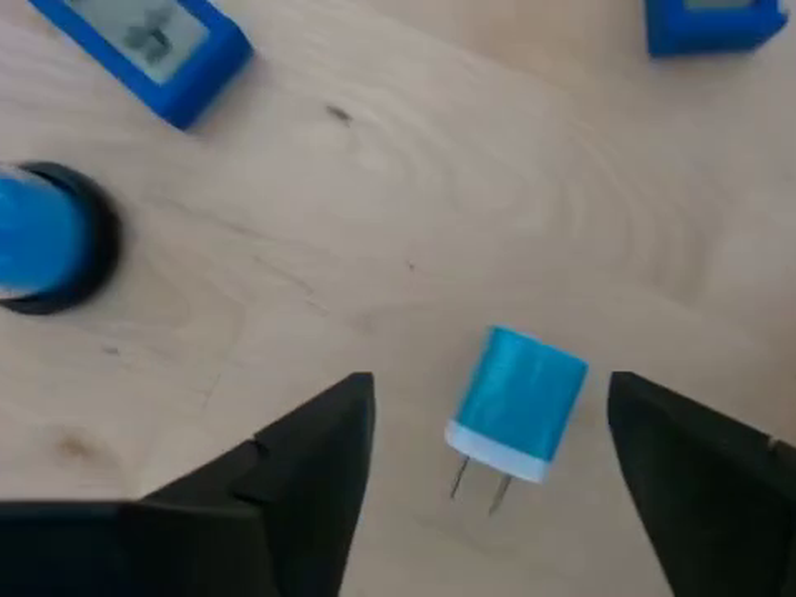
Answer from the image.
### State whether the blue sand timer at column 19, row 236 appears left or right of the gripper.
left

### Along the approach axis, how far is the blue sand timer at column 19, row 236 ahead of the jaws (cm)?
4.5

